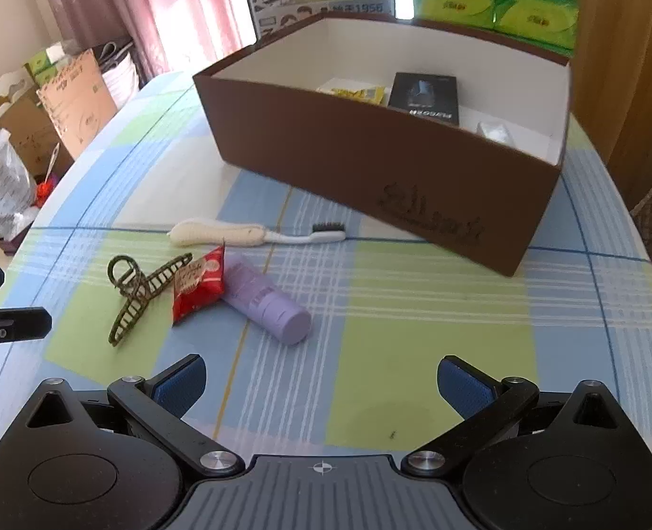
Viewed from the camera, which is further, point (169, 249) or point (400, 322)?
point (169, 249)

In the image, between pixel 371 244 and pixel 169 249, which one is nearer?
pixel 371 244

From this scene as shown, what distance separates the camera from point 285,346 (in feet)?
0.85

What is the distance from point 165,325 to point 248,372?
0.09 metres

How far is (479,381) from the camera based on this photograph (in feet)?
0.32

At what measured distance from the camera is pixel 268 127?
308mm

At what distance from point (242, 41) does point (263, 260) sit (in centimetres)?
143.3

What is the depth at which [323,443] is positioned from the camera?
212 mm

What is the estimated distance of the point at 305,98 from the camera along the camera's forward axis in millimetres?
255

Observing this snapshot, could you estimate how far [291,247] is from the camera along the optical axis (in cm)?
31.8

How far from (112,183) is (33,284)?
7.10 inches

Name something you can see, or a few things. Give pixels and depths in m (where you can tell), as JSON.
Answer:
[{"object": "red snack packet", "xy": [198, 281], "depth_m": 0.269}, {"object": "brown box", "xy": [371, 173], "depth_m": 0.278}, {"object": "white toothbrush", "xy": [247, 233], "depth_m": 0.320}, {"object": "purple tube", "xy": [266, 303], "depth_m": 0.252}, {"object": "yellow packet", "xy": [356, 94]}, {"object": "black carton", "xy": [425, 97], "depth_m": 0.361}]

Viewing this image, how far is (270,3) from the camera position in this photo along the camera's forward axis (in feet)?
1.37

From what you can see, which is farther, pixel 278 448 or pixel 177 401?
pixel 278 448

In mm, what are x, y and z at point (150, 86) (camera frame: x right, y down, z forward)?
(-379, -390, 630)

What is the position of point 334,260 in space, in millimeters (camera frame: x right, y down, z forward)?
(7, -4, 303)

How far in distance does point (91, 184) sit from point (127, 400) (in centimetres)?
49.7

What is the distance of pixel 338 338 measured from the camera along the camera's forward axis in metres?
0.26
